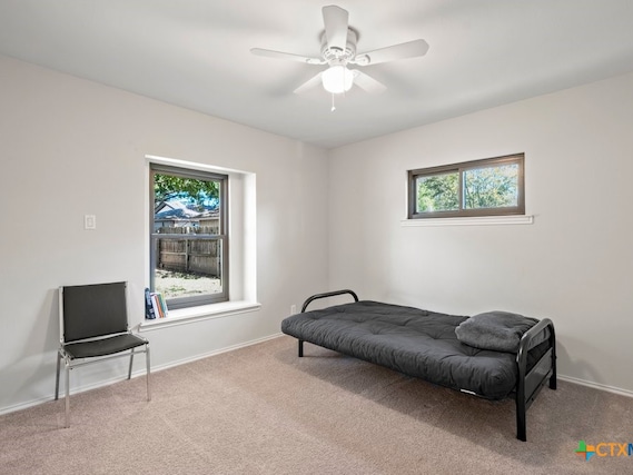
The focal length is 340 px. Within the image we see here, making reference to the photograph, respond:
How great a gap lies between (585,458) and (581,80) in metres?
2.60

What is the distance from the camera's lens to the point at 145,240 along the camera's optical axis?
313 centimetres

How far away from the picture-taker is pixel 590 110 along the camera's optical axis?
2.67m

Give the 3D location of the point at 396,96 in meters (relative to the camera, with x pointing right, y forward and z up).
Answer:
(0.69, 2.95, 1.22)

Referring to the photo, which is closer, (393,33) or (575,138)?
(393,33)

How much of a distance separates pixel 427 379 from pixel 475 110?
253 centimetres

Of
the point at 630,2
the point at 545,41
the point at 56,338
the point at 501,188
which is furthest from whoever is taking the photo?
the point at 501,188

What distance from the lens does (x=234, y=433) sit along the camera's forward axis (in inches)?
82.0

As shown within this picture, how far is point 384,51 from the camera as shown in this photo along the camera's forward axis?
1883mm

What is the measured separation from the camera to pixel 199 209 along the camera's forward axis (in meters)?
3.75

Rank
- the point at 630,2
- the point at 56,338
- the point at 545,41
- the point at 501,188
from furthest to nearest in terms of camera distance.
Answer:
1. the point at 501,188
2. the point at 56,338
3. the point at 545,41
4. the point at 630,2

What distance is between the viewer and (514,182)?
3.15 meters

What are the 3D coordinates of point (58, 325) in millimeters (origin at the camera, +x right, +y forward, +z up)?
(-1906, 2547, -648)

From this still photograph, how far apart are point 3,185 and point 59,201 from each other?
0.32 meters

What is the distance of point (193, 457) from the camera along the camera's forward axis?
6.10 ft

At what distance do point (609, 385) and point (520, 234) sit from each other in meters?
1.30

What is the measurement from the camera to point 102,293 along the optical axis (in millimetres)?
2692

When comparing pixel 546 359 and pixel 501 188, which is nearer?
pixel 546 359

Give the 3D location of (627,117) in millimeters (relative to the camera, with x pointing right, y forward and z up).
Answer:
(2307, 2520, 891)

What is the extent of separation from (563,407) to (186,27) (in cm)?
344

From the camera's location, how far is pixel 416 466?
1771 millimetres

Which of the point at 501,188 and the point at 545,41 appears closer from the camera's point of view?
the point at 545,41

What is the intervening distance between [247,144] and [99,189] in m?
1.55
